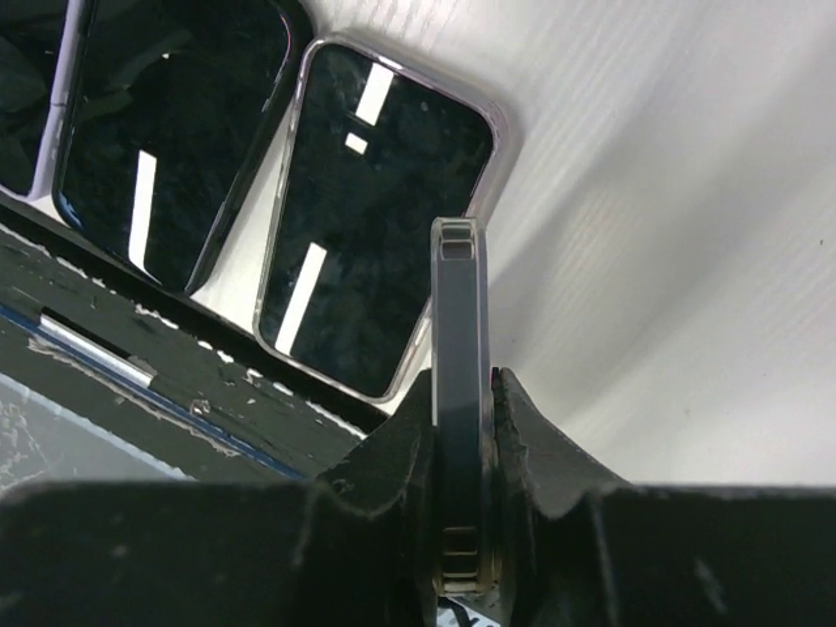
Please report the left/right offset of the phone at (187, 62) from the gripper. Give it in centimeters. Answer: left by 10.3
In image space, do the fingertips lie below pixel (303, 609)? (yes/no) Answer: No.
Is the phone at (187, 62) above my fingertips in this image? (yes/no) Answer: Yes.
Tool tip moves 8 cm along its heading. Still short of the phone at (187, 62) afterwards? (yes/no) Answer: Yes.
